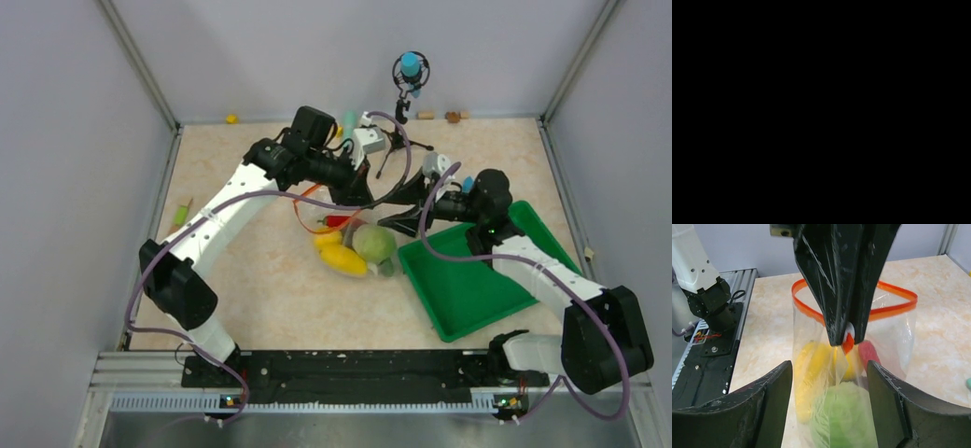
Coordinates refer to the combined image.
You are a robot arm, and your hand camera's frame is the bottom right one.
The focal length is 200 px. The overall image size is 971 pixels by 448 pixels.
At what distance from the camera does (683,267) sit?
1.286 ft

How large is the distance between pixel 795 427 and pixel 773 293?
1.418 ft

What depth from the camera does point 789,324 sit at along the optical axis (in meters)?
0.55

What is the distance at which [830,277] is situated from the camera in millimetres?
136

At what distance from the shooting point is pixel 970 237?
2.069ft

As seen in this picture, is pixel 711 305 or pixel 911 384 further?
pixel 711 305

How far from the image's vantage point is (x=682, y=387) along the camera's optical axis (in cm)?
44.1

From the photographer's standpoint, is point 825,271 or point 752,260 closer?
point 825,271

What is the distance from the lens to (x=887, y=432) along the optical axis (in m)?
0.09

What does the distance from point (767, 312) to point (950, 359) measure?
484 mm

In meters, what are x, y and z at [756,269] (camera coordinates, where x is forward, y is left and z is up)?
(0.771, 0.243, 0.246)

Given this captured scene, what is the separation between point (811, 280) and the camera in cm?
15.5

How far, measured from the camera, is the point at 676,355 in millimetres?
511

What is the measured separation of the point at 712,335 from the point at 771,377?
494 millimetres

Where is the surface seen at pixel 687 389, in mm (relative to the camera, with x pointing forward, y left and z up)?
(437, 279, -112)

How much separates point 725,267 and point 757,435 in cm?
81.5

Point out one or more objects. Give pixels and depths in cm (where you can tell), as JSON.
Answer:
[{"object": "zipper", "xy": [898, 294]}, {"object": "zip-top bag", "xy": [898, 336]}, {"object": "small white slider", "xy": [849, 329], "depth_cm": 14.1}]

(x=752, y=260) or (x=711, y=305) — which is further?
(x=752, y=260)
